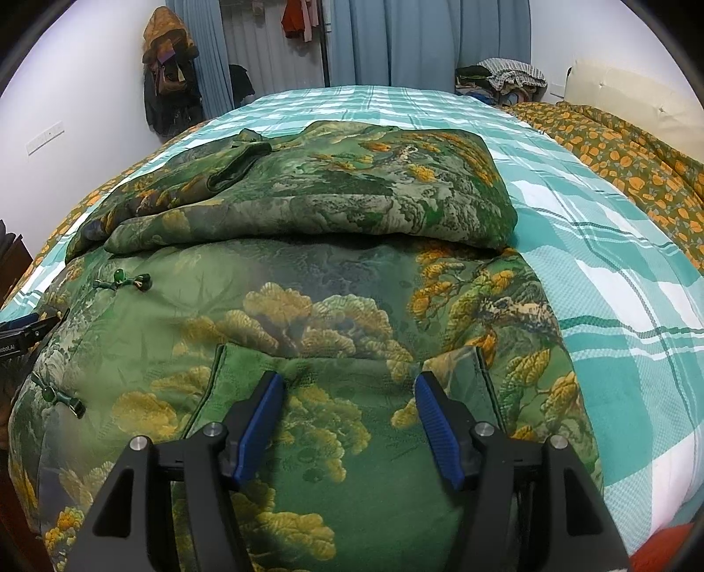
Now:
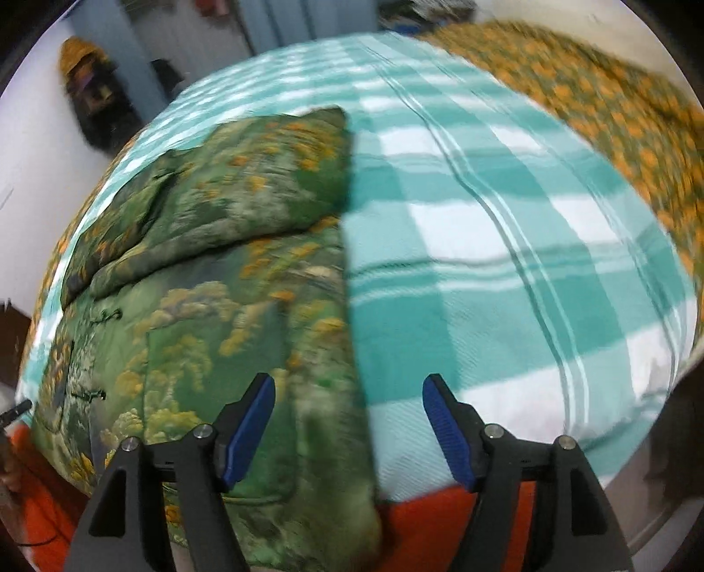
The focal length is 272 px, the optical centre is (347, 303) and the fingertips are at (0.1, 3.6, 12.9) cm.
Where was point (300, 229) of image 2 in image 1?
[489, 250]
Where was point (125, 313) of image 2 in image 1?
[158, 285]
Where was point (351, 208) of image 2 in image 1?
[522, 248]
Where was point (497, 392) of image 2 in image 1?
[669, 461]
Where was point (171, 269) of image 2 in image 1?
[266, 245]
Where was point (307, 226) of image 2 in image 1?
[499, 249]
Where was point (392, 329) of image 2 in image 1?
[611, 395]
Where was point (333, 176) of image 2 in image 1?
[507, 201]
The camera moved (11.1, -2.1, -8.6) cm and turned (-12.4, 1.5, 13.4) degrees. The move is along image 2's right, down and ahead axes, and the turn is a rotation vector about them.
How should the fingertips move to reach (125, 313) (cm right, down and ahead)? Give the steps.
Same point in image 1: (158, 285)
Lens distortion: large, but it has little effect on this depth
Without the rotation = (158, 285) rotated by (12.4, -1.5, -13.4) degrees = (137, 272)
Disparity in y = 272 − 313 = -41 px
Pixels from centre = 272 − 303 = -31 px
Depth = (focal length × move down − pixels from centre × move ahead) / disparity = (272 × (-2.1) − (-31) × (-8.6)) / (-41) = (-571.2 − 266.6) / (-41) = -837.8 / (-41) = 20.4 cm
Right of the camera ≈ -22.2 cm
Down from the camera ≈ 1.0 cm
Offset = (right, down, depth) − fingertips = (-22.2, 1.0, 20.4) − (0.1, 3.6, 12.9) = (-22.3, -2.6, 7.5) cm
If I closed now, would that point be between the fingertips? no
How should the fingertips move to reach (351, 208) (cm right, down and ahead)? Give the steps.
Same point in image 1: (522, 248)
Lens distortion: too large to triangulate
Depth ≈ 24.5 cm
Right of the camera ≈ 0.4 cm
Down from the camera ≈ -8.9 cm
Offset = (right, down, depth) − fingertips = (0.4, -8.9, 24.5) − (0.1, 3.6, 12.9) = (0.3, -12.5, 11.6) cm
If I closed now, would that point be between the fingertips? no
